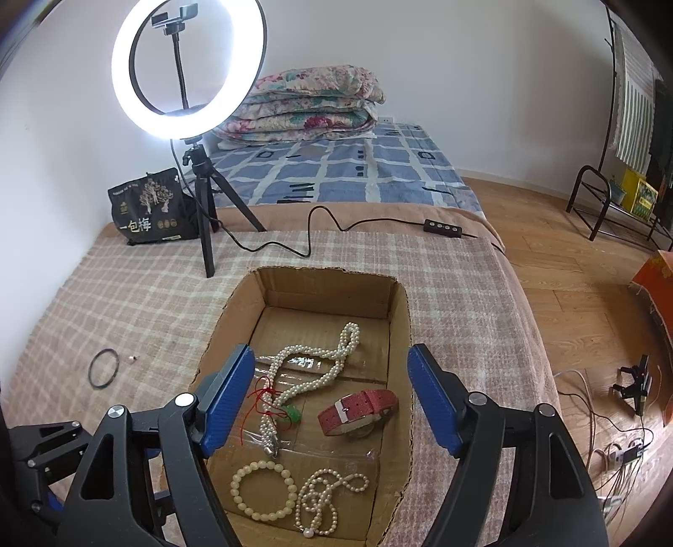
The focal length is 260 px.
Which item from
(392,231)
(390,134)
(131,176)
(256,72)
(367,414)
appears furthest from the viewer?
(390,134)

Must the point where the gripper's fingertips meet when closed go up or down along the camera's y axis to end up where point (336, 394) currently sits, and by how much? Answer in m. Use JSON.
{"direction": "down", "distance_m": 0.073}

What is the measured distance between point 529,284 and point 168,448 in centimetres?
102.6

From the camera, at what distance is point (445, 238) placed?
0.394 m

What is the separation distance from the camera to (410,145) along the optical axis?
0.878 metres

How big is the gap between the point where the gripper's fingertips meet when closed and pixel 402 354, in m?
0.107

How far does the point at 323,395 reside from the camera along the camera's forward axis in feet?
0.759

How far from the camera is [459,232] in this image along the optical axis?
15.66 inches

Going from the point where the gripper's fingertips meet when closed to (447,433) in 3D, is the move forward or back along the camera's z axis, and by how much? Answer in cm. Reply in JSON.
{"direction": "back", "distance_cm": 6.2}

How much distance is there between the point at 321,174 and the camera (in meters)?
0.669

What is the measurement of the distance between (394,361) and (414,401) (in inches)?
1.75

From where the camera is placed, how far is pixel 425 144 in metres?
0.895

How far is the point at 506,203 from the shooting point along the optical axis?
3.789ft

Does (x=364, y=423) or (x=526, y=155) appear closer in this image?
(x=364, y=423)

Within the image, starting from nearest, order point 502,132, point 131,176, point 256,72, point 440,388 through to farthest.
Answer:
point 440,388
point 256,72
point 131,176
point 502,132

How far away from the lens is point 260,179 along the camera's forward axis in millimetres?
671

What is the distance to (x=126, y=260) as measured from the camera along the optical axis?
1.405 ft

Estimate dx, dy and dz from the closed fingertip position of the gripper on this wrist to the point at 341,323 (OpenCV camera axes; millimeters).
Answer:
(11, 13, 161)

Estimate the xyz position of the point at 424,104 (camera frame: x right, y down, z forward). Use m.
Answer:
(0.521, -0.971, 1.132)

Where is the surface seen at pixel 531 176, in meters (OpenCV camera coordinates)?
(1.329, -0.683, 1.231)

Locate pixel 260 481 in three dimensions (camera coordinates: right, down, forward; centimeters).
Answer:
(-6.1, 17.5, 16.8)

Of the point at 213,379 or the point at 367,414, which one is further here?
the point at 367,414

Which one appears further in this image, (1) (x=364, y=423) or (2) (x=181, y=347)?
(2) (x=181, y=347)

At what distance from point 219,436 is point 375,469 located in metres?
0.169

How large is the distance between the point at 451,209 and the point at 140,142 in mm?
943

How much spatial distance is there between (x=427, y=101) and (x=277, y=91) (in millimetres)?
854

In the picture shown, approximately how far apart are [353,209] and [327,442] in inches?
15.66
